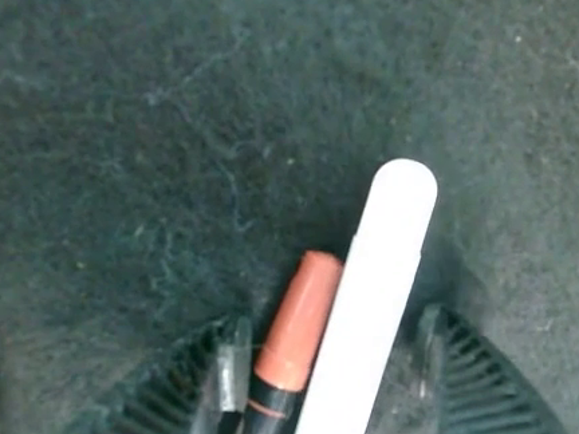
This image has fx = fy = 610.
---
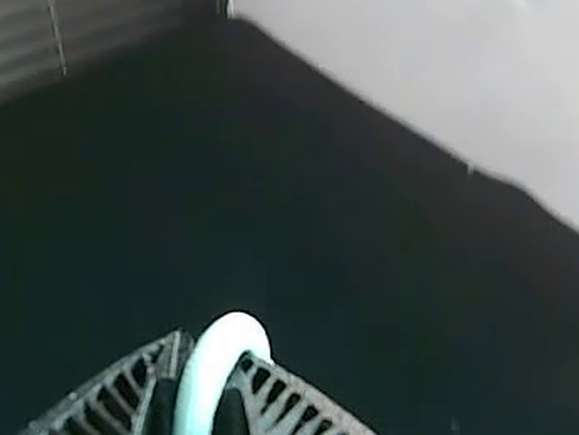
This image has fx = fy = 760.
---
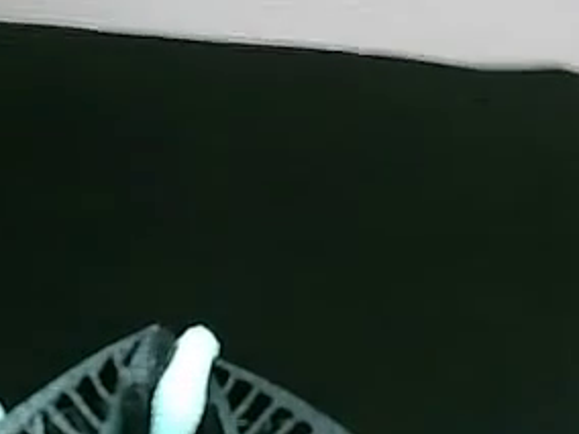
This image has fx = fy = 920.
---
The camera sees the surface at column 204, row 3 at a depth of 432 millimetres.
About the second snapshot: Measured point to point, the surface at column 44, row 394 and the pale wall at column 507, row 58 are 407 millimetres apart.
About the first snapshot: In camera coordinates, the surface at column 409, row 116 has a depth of 132 millimetres.
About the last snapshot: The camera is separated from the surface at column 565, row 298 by 401 millimetres.
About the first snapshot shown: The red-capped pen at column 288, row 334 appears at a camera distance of 126 millimetres.
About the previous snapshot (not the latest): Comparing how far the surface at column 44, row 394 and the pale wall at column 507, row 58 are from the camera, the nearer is the surface at column 44, row 394.
